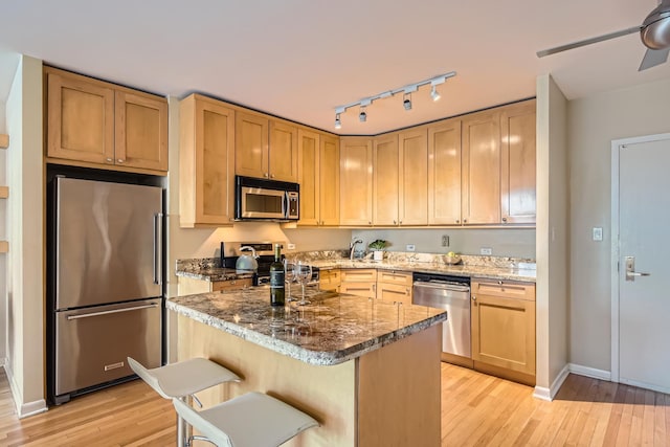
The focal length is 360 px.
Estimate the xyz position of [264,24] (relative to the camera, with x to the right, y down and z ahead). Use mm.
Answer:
(-424, -1194, 2184)

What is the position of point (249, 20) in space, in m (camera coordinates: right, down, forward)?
(-0.50, -1.19, 2.14)

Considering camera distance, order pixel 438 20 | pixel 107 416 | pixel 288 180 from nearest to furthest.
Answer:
pixel 438 20
pixel 107 416
pixel 288 180

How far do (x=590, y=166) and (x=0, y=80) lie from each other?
511cm

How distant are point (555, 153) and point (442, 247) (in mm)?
1657

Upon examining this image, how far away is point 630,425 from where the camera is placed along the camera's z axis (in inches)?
96.8

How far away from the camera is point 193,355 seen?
2.05 m

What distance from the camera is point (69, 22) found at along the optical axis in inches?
85.6

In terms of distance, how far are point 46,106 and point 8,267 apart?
63.2 inches

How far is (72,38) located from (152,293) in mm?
2034

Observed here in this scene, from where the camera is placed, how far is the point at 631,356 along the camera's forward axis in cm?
311

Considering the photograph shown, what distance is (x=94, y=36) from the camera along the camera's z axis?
2.32 metres

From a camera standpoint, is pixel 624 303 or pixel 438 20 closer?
pixel 438 20

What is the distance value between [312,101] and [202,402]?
2.66 metres

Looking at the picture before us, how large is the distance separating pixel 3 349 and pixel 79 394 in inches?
49.3

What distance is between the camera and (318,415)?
1386 millimetres

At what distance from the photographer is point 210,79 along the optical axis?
3002mm

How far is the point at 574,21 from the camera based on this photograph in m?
2.13

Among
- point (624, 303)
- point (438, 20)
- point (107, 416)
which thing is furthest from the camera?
point (624, 303)

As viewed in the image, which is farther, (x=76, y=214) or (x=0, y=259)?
(x=0, y=259)

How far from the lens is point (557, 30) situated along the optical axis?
2234mm

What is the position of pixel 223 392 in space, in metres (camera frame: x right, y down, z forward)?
(-0.57, 0.87, 1.87)

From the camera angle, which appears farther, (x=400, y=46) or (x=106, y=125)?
(x=106, y=125)
